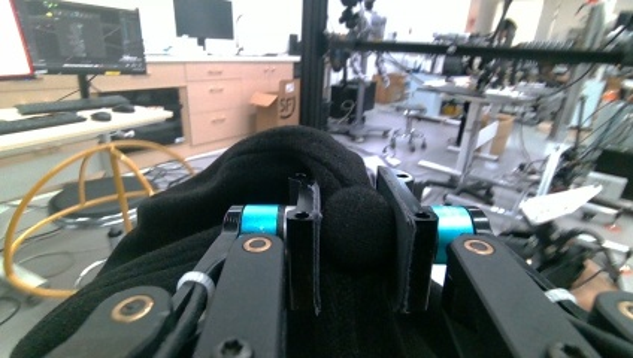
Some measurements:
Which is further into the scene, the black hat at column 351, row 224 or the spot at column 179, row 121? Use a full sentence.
Measured from the camera, the farther of the black hat at column 351, row 224 and the spot at column 179, row 121 is the spot at column 179, row 121.
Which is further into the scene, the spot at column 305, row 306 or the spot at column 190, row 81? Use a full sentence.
Measured from the camera, the farther of the spot at column 305, row 306 and the spot at column 190, row 81 is the spot at column 190, row 81.
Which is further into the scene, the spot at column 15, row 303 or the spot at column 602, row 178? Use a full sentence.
Measured from the camera, the farther of the spot at column 15, row 303 and the spot at column 602, row 178 is the spot at column 602, row 178.
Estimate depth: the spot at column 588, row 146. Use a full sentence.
Measured from the camera, the spot at column 588, row 146 is 2.22 meters away.
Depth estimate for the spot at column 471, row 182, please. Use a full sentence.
In camera coordinates, the spot at column 471, row 182 has a depth of 2.39 meters.
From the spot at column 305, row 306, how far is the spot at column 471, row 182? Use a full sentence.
The straight-line distance between the spot at column 305, row 306 and the spot at column 471, row 182 is 2.58 meters.
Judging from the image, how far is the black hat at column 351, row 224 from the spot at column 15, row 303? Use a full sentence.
A straight line from the black hat at column 351, row 224 to the spot at column 15, row 303 would be 1.63 meters long.
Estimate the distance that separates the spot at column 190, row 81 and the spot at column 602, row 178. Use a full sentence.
The spot at column 190, row 81 and the spot at column 602, row 178 sit about 3.06 meters from each other.
